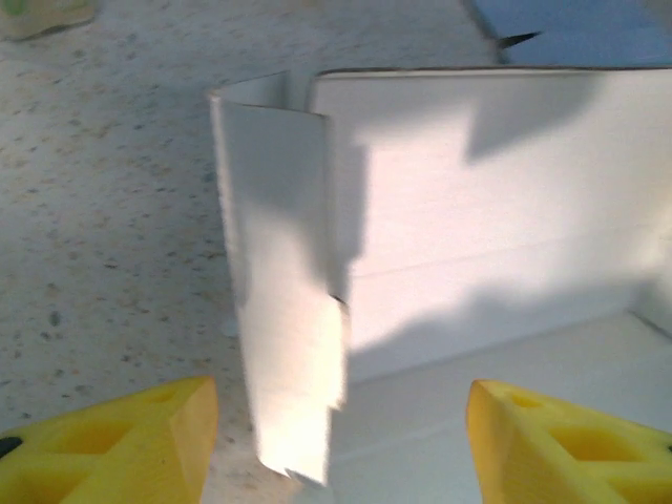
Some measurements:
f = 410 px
> Find the distance between the spot at pixel (557, 227) and the camera.
From the lens, the spot at pixel (557, 227) is about 174 millimeters away.
> Tell me the distance between the camera and the spot at pixel (542, 257).
The depth of the spot at pixel (542, 257) is 182 millimeters.
> Estimate the real-world distance between the spot at pixel (557, 227) and the spot at pixel (48, 436).
In the real scene, the spot at pixel (557, 227) and the spot at pixel (48, 436) are separated by 183 millimeters, point to point.
> From the camera, how far is the spot at pixel (494, 364)?
The spot at pixel (494, 364) is at a depth of 200 millimeters.
> I want to know how far the spot at pixel (368, 351) is from the spot at pixel (160, 41).
Taking depth into account, the spot at pixel (368, 351) and the spot at pixel (160, 41) are 186 millimeters apart.
> How far is the spot at pixel (223, 274) from the spot at pixel (542, 257)?
In the real scene, the spot at pixel (223, 274) and the spot at pixel (542, 257) are separated by 142 millimeters, point to point.
